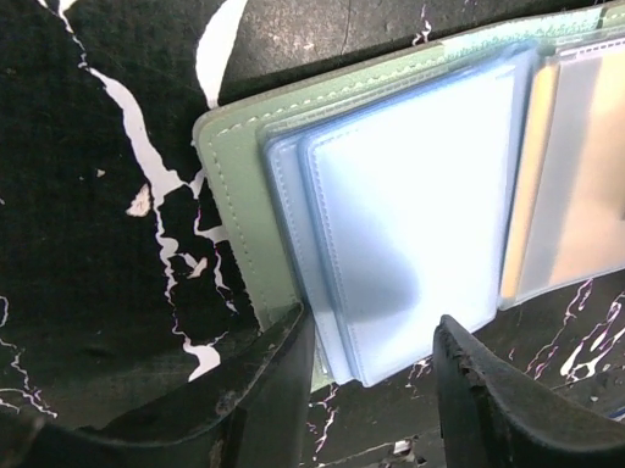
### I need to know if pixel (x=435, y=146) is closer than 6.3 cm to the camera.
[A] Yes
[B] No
[B]

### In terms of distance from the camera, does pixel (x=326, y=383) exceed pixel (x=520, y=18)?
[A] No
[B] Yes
[B]

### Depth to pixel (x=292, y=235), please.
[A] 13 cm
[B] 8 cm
[A]

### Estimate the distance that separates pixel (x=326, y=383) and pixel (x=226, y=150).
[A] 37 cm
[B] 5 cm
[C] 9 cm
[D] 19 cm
[C]

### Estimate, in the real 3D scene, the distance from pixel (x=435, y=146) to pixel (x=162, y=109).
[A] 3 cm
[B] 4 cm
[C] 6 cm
[C]

